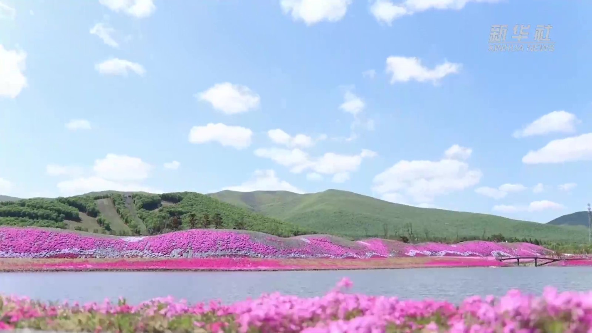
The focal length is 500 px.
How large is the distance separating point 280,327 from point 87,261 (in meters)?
37.2

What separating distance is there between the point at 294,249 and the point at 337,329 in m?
44.6

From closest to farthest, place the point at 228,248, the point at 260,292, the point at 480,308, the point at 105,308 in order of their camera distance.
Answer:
the point at 480,308, the point at 105,308, the point at 260,292, the point at 228,248

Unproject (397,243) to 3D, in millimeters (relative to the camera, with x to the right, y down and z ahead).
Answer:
(12211, 9197, 60312)

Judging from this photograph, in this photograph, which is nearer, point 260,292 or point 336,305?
point 336,305

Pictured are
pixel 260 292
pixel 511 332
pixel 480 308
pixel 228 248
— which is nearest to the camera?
pixel 511 332

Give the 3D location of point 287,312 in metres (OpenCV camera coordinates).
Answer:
(-0.10, 1.79, 6.17)

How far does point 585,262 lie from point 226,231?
3827 centimetres

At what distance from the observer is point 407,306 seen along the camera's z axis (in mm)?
6805

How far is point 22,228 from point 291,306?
155 feet

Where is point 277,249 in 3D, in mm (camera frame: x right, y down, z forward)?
(-1742, 7863, 47875)

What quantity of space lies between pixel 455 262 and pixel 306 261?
15.9 metres

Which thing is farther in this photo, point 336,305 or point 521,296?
point 336,305

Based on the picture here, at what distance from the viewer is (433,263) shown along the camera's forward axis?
1957 inches

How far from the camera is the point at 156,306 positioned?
7621mm

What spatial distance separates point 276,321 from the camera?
6016mm

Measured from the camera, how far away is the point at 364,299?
23.2 ft

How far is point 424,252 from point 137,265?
117 feet

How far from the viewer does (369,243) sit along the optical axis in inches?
2291

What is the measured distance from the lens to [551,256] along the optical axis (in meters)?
64.2

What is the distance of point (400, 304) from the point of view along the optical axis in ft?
22.6

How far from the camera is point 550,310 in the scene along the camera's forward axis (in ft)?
16.9

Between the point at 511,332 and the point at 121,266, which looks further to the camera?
the point at 121,266
